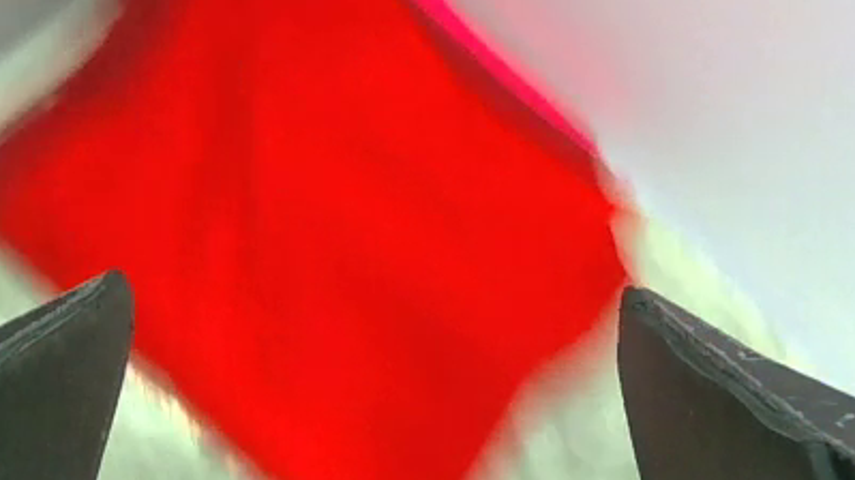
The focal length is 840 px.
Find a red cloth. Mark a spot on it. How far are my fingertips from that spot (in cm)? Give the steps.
Where the fingertips would meet: pixel (372, 302), depth ≈ 14.9 cm
Red cloth: pixel (358, 241), depth ≈ 42.3 cm
Ahead = object depth - fingertip depth = 42.3 - 14.9 = 27.4 cm
Right of the fingertips ≈ -1.8 cm
Down from the fingertips ≈ 0.2 cm
Total distance = √(ahead² + right² + down²) = √(27.4² + (-1.8)² + 0.2²) = 27.5 cm
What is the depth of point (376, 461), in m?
0.391
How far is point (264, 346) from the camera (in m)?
0.377
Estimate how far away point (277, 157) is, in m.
0.417
